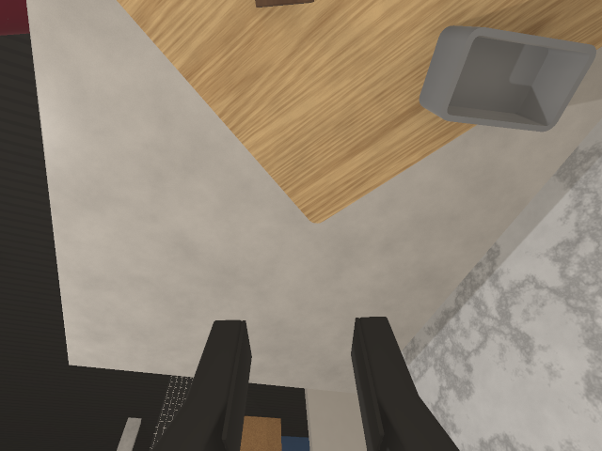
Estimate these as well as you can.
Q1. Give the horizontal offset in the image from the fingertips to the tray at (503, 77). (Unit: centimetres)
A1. It's 20.2 centimetres right.

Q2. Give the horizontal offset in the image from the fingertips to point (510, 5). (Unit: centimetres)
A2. It's 18.7 centimetres right.

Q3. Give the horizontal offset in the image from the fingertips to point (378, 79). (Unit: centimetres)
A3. It's 7.9 centimetres right.

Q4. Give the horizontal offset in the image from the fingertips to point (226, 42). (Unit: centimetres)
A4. It's 6.1 centimetres left.

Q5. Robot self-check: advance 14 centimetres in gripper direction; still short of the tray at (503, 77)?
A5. Yes.

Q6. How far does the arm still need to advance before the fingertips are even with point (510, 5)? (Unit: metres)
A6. About 0.256 metres along the axis.

